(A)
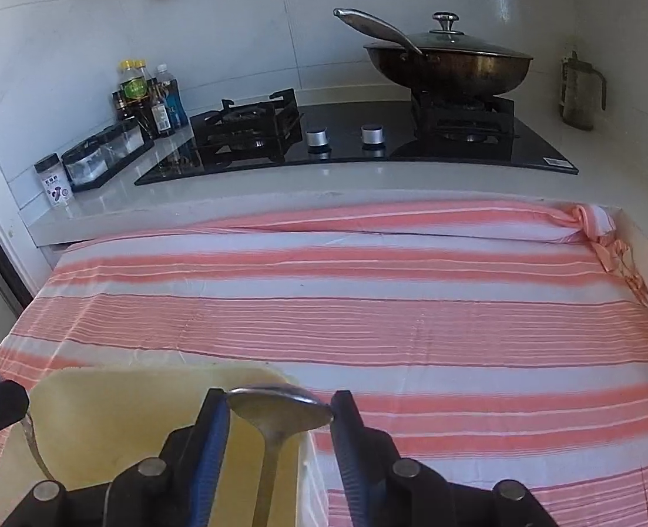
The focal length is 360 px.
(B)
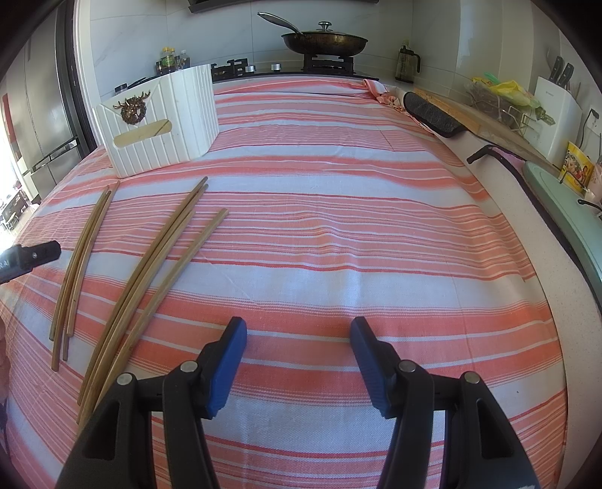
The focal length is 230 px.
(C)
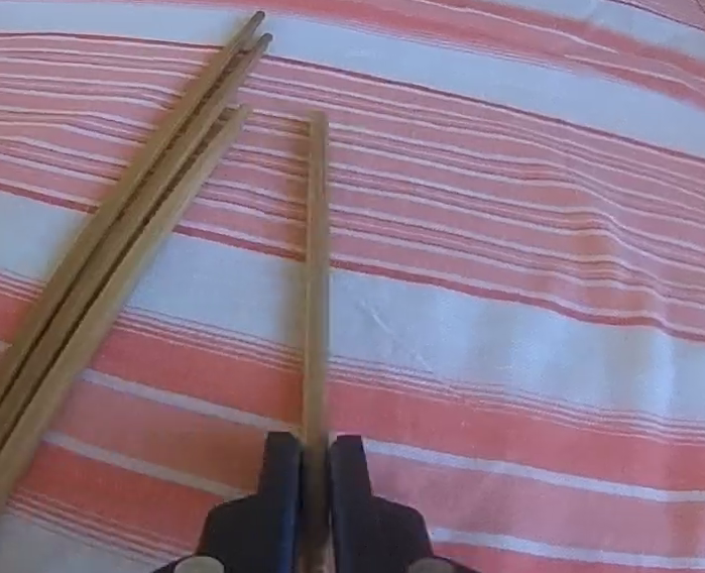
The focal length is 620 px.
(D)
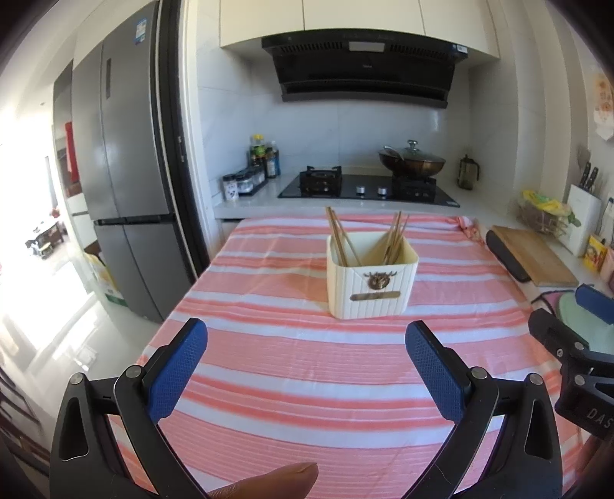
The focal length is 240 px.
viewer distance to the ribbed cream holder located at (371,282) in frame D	39 centimeters.
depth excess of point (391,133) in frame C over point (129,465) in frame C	7 centimeters.
